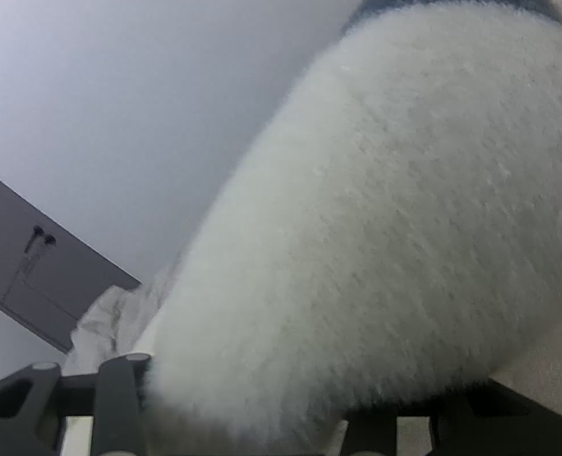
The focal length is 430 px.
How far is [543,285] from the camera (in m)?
0.068

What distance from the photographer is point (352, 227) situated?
70mm

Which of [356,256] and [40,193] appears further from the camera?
[40,193]

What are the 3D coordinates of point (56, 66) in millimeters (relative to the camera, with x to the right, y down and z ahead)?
(-701, -528, 1156)

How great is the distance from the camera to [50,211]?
148.7 centimetres

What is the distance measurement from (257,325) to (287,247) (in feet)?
0.050

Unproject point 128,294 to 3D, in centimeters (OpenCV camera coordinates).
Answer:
(-43.1, 18.6, 114.3)

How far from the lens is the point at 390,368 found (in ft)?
0.237

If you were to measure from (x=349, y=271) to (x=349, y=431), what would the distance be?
28 mm

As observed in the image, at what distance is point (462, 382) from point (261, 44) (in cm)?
115.4

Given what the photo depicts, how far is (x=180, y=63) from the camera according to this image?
114.0 centimetres

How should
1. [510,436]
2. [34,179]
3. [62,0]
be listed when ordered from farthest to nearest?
[34,179], [62,0], [510,436]

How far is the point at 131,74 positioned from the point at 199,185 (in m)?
0.418

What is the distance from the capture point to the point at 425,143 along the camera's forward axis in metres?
0.067

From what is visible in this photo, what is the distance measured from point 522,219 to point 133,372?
8.8 centimetres

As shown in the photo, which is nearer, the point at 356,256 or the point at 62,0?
the point at 356,256

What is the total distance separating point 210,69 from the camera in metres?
1.146

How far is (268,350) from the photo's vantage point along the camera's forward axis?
0.074 meters

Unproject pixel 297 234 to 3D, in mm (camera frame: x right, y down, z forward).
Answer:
(3, 1, 72)

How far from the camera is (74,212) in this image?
147.7 cm

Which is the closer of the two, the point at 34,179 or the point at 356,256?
the point at 356,256

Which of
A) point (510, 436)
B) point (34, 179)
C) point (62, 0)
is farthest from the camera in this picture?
point (34, 179)

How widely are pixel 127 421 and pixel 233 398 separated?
0.021 meters
